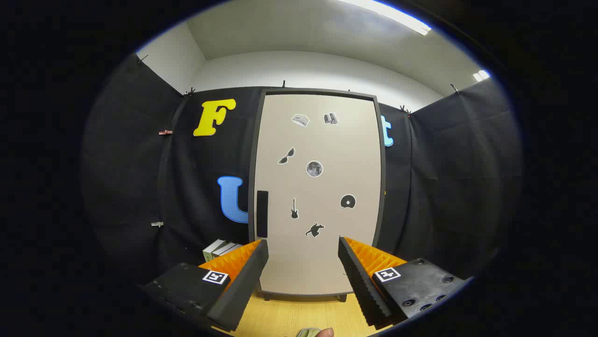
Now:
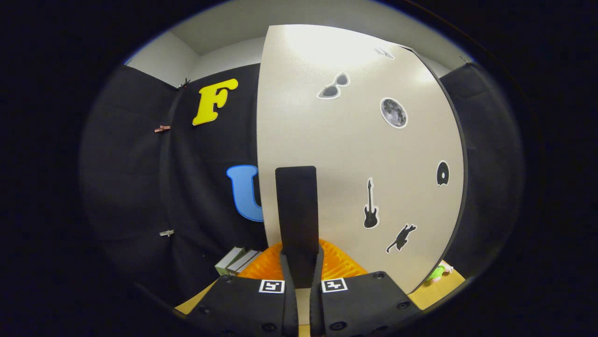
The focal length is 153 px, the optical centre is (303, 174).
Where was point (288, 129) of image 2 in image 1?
[258, 171]
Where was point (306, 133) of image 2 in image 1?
[266, 173]
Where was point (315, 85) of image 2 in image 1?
[274, 149]
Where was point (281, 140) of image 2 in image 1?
[255, 175]
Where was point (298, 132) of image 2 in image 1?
[262, 172]
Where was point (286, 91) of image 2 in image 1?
[260, 151]
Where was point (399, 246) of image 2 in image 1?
[311, 234]
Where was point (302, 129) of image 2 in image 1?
[264, 171]
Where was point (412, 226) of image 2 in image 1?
[319, 224]
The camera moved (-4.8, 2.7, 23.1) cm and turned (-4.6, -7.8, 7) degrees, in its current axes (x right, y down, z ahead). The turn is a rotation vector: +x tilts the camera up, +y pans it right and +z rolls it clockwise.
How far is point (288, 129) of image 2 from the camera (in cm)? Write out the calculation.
Match in image 1: (258, 171)
Lens distortion: too large to triangulate
Depth ≈ 16.4 cm
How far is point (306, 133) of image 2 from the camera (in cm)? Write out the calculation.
Match in image 1: (266, 173)
Lens distortion: too large to triangulate
Depth ≈ 16.5 cm
